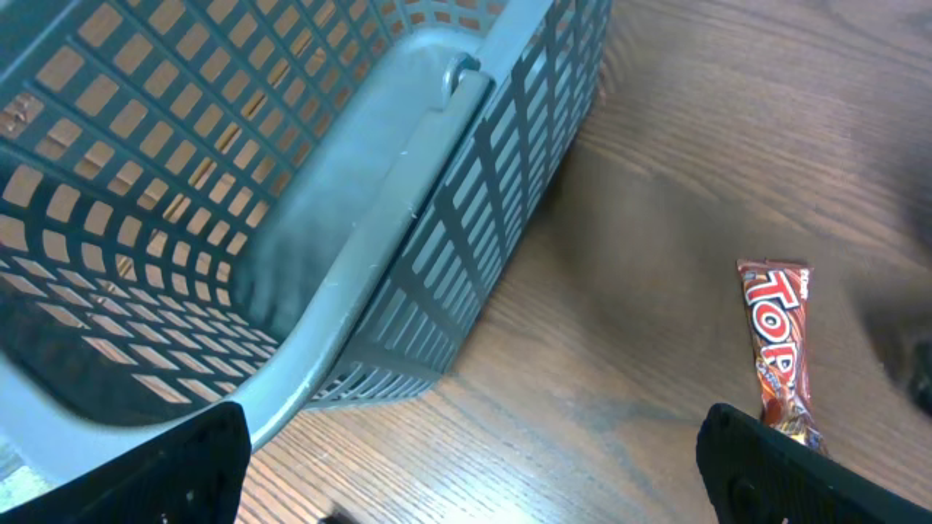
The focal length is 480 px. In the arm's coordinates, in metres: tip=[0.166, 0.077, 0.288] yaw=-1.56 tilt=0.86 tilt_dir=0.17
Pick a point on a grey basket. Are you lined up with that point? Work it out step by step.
Grey basket: at (280, 157)
Where the gripper would land, going straight down: (536, 451)
Offset right in the picture ≈ -0.225 m
Offset up in the picture ≈ 0.253 m
Picture right, in the arm's axes = (cos(yaw), sin(yaw)) = (cos(-1.56), sin(-1.56)) = (0.011, -1.000)
Picture up, in the arm's axes = (-sin(yaw), cos(yaw)) = (1.000, 0.011)
Move = offset right × picture right + offset up × picture up = -0.225 × (0.011, -1.000) + 0.253 × (1.000, 0.011) = (0.251, 0.228) m
Goal = tip + move = (0.166, 0.077) + (0.251, 0.228) = (0.417, 0.305) m
Distance to move = √(0.251² + 0.228²) = 0.339 m
Lined up (within 0.02 m)? 0.339 ≥ 0.02, so no
